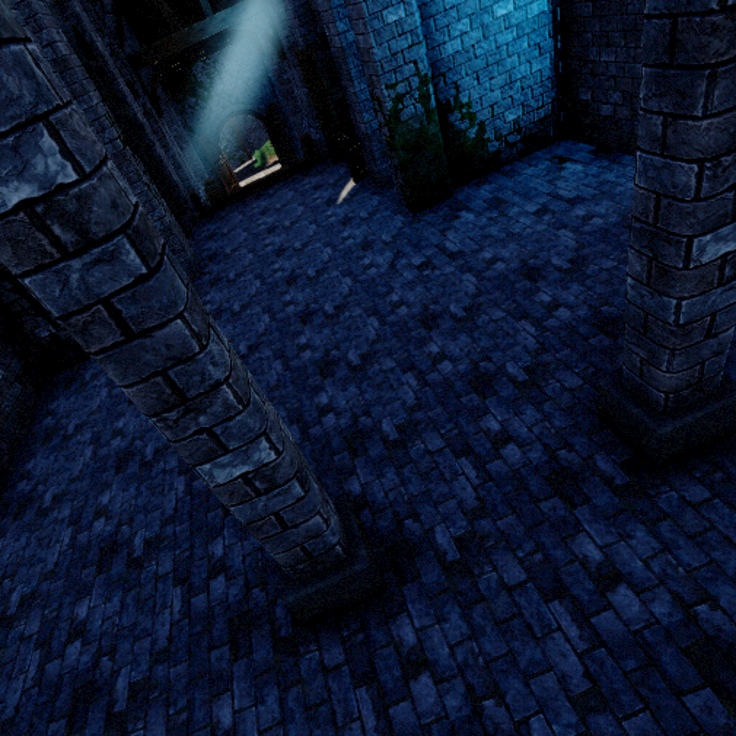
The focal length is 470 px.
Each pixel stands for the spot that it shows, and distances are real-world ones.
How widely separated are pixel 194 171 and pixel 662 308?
21904 mm

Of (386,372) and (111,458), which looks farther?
(111,458)

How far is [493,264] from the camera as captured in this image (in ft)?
22.5

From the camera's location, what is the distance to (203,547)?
15.0ft

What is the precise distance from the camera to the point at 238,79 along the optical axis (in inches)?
889

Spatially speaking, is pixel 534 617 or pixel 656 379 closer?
pixel 534 617

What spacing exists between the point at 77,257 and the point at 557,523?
11.9 ft

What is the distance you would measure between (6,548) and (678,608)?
7.00 meters

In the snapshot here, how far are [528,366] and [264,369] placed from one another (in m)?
3.60

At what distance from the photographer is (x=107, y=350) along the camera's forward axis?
2049mm

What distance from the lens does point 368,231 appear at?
30.2ft

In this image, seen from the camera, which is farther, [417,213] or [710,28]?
[417,213]

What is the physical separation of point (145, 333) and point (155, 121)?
15.2 metres

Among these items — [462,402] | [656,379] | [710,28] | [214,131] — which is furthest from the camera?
[214,131]

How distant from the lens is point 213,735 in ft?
10.5

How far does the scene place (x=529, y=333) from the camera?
550 centimetres

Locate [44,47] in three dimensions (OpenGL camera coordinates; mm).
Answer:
(-5228, 5126, -7777)

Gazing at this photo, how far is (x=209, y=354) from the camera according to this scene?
7.36 ft

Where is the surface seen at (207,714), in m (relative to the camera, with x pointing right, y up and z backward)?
(-1.22, -2.65, -3.33)

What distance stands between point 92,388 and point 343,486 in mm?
5713

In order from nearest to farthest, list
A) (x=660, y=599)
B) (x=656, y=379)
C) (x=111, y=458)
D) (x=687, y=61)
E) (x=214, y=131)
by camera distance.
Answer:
(x=687, y=61) < (x=660, y=599) < (x=656, y=379) < (x=111, y=458) < (x=214, y=131)

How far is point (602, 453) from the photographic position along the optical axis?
402cm

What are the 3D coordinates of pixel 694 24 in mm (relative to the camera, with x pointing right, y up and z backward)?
(1415, 1482, -2195)
